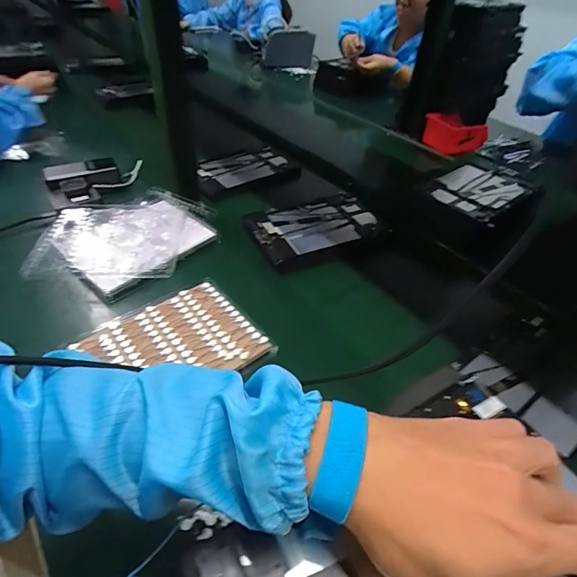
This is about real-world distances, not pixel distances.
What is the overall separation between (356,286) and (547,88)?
2.945 ft

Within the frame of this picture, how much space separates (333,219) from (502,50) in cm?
75.5

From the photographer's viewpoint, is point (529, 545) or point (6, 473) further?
point (6, 473)

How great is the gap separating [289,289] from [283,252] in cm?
8.6

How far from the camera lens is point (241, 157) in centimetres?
91.9

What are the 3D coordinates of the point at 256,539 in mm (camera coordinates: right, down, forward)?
(-18, 142, 213)

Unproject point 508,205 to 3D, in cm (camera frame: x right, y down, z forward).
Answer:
(40.6, -15.3, 69.6)

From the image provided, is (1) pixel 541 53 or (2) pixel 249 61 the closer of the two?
(1) pixel 541 53

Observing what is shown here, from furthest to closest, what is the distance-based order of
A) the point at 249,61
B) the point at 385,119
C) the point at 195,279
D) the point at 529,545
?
the point at 249,61 > the point at 385,119 > the point at 195,279 > the point at 529,545

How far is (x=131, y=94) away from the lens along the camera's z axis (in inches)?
47.81

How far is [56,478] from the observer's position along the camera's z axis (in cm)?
20.6

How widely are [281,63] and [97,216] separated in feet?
4.576

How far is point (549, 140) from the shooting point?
1.077 metres

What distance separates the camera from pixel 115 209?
2.173ft

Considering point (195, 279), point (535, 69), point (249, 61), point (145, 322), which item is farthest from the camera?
point (249, 61)

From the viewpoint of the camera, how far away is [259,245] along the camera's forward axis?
0.640m

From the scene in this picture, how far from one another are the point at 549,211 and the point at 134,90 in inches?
48.71

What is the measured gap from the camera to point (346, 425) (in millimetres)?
192

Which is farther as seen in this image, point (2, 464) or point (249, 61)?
point (249, 61)

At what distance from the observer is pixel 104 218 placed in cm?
64.3

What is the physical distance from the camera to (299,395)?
0.651 feet

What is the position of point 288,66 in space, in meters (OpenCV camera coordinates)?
(0.001, -0.984, 1.672)

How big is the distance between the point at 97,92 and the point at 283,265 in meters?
0.989
